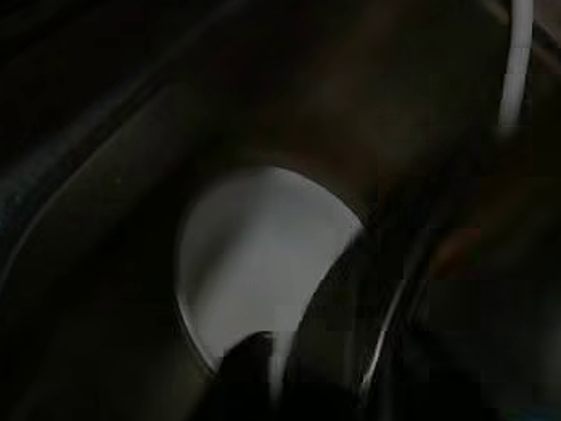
How far is the spot at pixel <293, 264> from where the picture was taken? I need it in cm.
Around 46.3 cm
Tell me how far into the scene the spot at pixel <536, 49> sits, measured from the camera. I need it in cm.
Around 46.3 cm
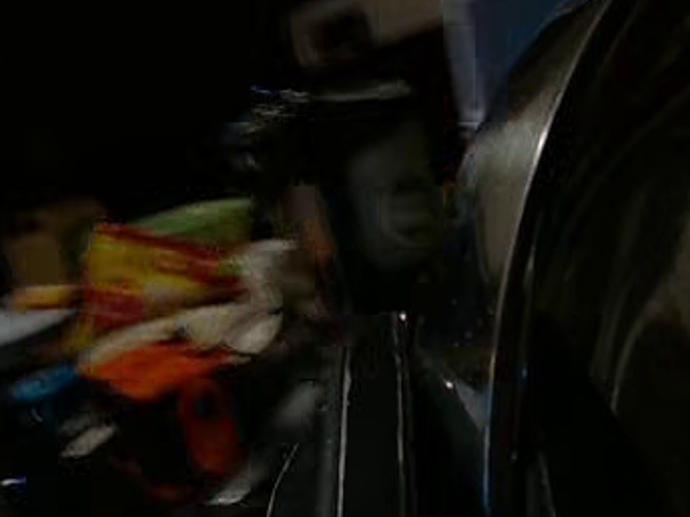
How far is the spot at pixel <682, 175> from where the picture was taken? I need it in cm.
Around 13.5 cm
Tell me how far into the scene the spot at pixel <522, 289> sits, measured from the camera. I need it in cm.
Around 7.2 cm
